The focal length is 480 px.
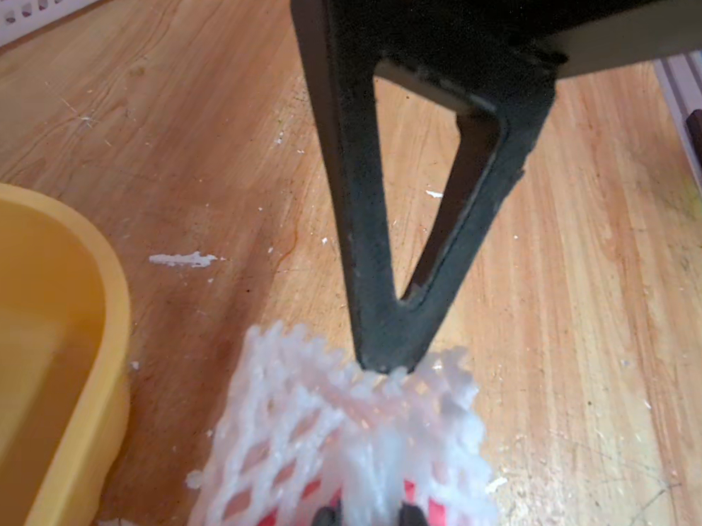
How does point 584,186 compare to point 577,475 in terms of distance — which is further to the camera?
point 584,186

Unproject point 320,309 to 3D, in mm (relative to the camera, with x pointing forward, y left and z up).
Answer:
(217, 13, -19)

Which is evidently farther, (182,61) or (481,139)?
(182,61)

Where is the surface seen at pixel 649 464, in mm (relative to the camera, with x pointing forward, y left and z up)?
(201, -129, -82)

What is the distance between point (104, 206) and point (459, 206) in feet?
0.594

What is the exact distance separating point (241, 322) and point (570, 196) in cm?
21.5

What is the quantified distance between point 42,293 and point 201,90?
16.0 centimetres

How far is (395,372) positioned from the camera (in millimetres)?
120

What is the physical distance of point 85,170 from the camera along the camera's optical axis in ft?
0.783

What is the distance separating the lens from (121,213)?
8.97 inches

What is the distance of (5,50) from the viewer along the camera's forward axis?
0.913 ft

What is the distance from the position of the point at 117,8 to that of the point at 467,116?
11.90 inches

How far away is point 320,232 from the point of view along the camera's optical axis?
9.52 inches

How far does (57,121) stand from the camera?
0.835 feet

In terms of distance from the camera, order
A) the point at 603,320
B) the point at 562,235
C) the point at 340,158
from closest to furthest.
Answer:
the point at 340,158
the point at 603,320
the point at 562,235

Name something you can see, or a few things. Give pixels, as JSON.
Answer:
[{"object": "foam net", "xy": [373, 438]}]

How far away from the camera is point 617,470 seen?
0.645 feet

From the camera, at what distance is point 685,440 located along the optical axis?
210 millimetres
